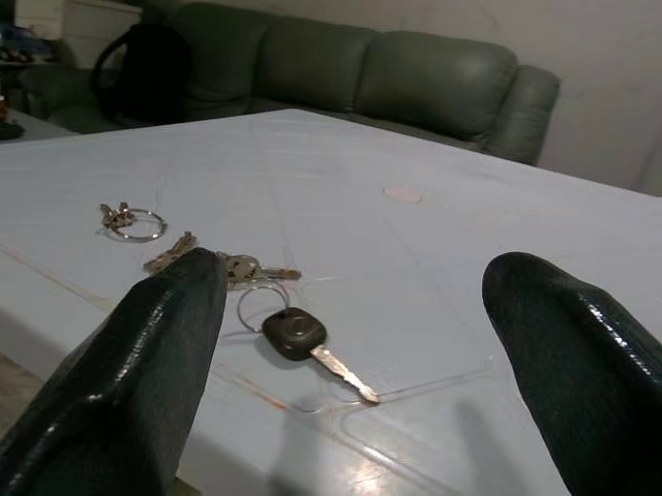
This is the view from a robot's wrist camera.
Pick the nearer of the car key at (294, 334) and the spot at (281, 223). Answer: The car key at (294, 334) is in front.
